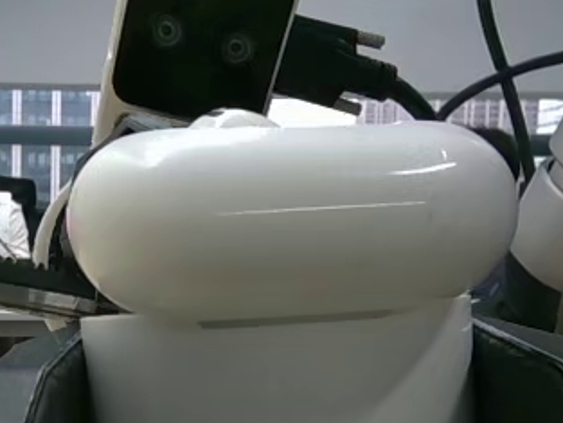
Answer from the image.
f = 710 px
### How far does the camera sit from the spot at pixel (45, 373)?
3 in, roughly.

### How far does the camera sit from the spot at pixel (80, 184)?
3 in, roughly.

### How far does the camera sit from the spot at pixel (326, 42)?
8 in, roughly.

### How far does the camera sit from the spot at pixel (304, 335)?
3 in, roughly.

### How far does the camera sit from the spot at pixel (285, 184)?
3 in, roughly.

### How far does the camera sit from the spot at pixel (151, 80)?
8 in, roughly.

